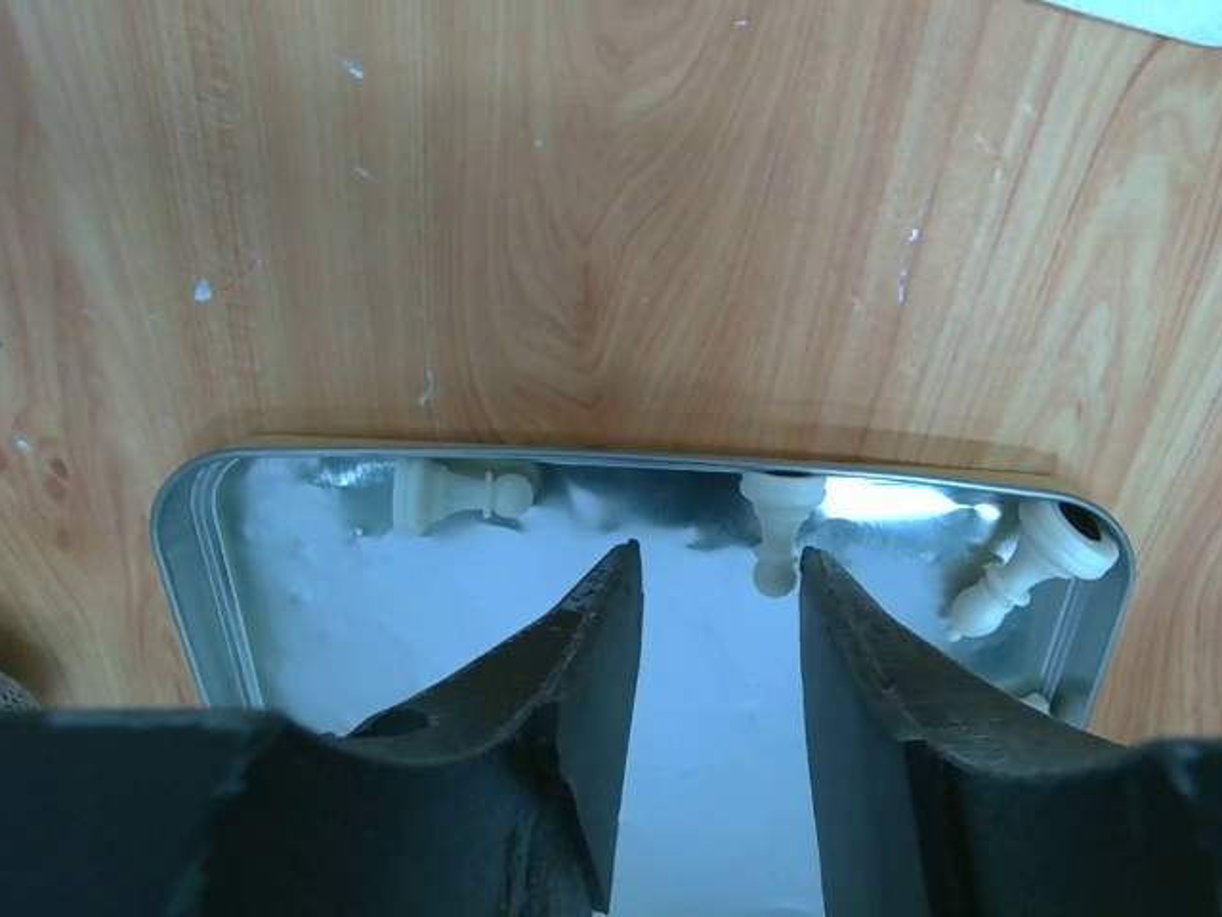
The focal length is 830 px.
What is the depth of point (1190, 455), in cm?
16.0
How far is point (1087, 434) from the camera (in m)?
0.157
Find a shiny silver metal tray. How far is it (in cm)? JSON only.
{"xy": [335, 610], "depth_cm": 17.1}
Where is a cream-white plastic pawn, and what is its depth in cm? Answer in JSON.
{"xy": [436, 491], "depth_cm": 14.7}
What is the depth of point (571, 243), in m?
0.138
